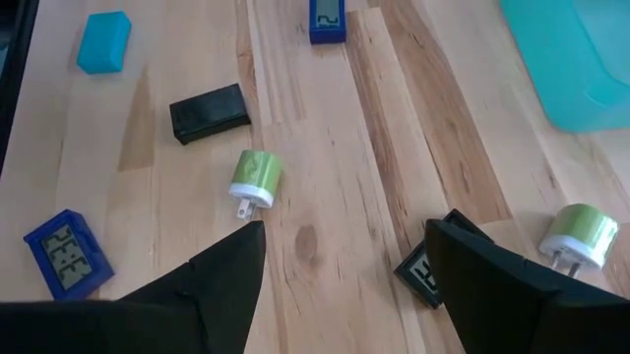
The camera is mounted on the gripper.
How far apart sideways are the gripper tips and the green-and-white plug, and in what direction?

6 cm to the left

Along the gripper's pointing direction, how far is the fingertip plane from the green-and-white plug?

About 12 cm

